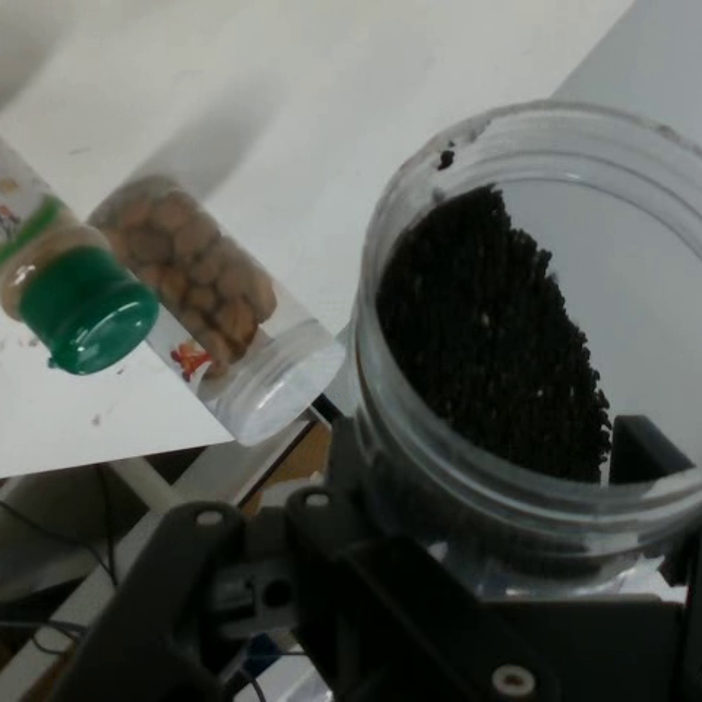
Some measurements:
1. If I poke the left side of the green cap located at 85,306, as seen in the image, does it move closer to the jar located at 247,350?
Yes
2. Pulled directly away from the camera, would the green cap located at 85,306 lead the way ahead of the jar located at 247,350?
No
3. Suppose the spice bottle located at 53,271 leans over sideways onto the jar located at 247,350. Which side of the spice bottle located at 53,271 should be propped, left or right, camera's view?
Right
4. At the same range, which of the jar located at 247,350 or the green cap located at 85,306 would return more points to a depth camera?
The jar
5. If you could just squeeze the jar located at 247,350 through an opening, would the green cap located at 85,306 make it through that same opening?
Yes
